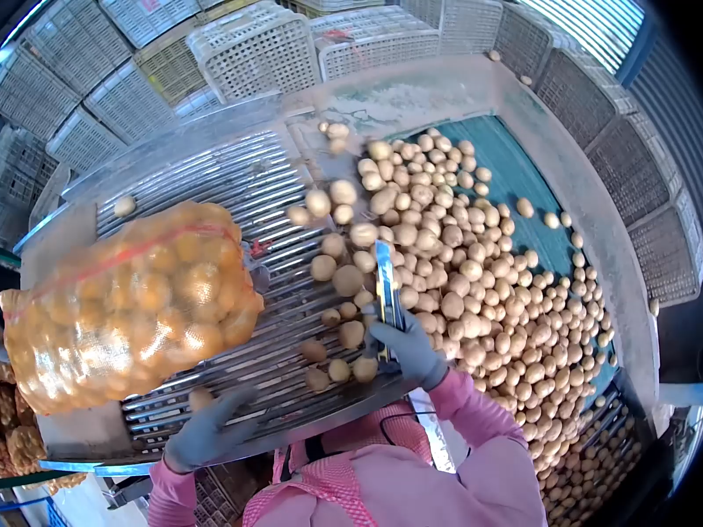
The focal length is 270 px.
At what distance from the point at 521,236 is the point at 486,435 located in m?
0.69

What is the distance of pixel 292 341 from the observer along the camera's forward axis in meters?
0.54

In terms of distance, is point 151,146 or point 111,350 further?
point 151,146

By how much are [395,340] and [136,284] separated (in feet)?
1.25

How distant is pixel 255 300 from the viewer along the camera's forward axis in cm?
42.2

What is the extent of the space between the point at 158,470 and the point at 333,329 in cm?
42.4

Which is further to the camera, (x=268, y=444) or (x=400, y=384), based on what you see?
(x=400, y=384)

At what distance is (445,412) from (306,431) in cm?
22.1

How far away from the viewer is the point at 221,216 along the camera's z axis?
0.43 m

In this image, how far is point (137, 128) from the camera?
844 mm

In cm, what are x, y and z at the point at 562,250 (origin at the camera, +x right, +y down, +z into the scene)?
(78.0, -5.3, 77.4)

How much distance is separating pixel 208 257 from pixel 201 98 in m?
0.97

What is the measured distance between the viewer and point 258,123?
68.0 cm

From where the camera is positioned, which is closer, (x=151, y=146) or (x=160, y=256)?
(x=160, y=256)

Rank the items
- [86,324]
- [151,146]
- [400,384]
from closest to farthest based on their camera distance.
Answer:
1. [86,324]
2. [400,384]
3. [151,146]

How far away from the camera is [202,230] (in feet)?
1.24

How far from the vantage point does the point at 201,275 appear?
34.6cm

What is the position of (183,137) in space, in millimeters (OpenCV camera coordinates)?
(-440, -349, 572)

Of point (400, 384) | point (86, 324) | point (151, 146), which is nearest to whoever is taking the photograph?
point (86, 324)

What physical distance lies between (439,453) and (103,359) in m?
0.71

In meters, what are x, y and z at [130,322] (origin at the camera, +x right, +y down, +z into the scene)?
(-0.317, 0.086, 0.290)

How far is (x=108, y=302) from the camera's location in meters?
0.29

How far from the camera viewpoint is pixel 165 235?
1.169ft
